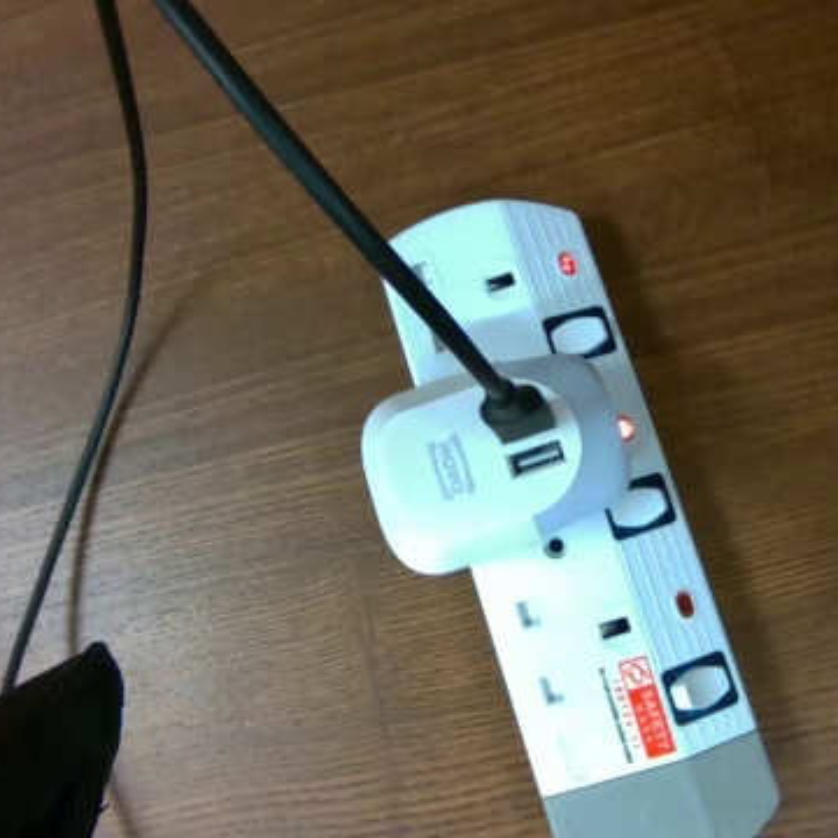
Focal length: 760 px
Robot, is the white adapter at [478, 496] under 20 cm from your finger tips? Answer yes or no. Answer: Yes.
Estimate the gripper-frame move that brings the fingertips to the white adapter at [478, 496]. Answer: Left 0.2 cm, down 2.8 cm, forward 9.6 cm.
